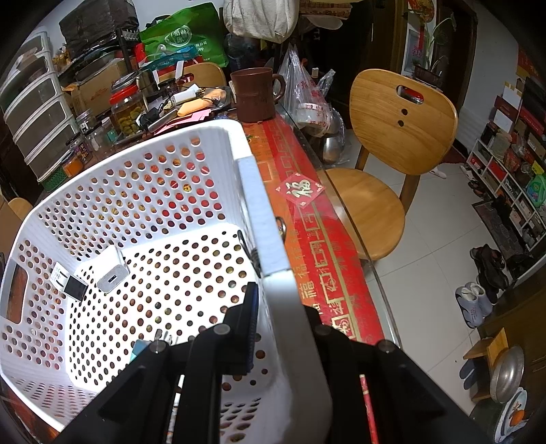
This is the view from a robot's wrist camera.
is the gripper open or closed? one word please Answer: open
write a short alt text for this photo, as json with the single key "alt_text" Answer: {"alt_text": "a white basket full of holes on a cluttered table with a red patterned cover, with a wooden chair nearby and black gripper fingers in front"}
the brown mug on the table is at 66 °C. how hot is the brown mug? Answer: the brown mug is at 66 °C.
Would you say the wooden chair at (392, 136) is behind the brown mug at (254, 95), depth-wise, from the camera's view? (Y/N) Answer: Y
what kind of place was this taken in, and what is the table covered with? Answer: it's a cluttered room in a home with a tiled floor, and the table has a red patterned covering.
